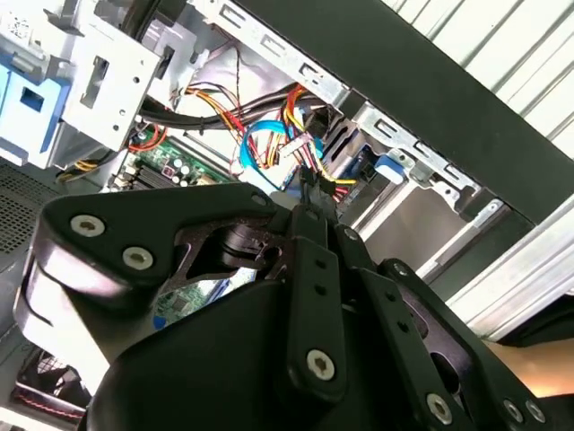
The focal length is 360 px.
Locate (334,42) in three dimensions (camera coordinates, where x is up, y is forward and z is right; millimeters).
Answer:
(79, 163, 22)

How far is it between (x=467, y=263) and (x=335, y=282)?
0.524 feet

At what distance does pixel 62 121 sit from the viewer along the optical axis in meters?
0.203

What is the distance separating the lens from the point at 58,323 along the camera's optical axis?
0.069 m

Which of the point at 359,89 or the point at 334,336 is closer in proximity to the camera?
the point at 334,336

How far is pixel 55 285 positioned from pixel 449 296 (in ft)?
0.728

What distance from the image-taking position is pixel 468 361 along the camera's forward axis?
0.092m

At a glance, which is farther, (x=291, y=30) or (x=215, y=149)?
(x=215, y=149)

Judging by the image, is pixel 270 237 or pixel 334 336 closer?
pixel 334 336

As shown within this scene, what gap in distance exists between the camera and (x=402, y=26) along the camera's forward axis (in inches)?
6.21

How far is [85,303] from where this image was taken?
6.7 cm

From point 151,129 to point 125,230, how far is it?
30.8 centimetres

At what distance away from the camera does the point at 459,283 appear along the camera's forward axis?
0.726ft

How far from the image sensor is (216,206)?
100 millimetres

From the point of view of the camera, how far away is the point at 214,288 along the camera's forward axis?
17.47 inches

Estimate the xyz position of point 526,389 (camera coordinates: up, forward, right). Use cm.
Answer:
(-4.4, 8.8, 6.0)

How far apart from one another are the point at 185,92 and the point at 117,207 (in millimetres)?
238

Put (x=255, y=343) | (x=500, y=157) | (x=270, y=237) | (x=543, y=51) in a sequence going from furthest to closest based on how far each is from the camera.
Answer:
1. (x=543, y=51)
2. (x=500, y=157)
3. (x=270, y=237)
4. (x=255, y=343)

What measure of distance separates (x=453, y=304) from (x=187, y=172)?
365 millimetres

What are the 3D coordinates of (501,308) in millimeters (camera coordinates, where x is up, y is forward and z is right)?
(-123, 454, 279)

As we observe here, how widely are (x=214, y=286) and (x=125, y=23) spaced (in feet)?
1.053

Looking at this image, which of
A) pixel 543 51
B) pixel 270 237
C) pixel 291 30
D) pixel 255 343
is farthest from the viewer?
pixel 543 51

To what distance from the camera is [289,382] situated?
5.9cm
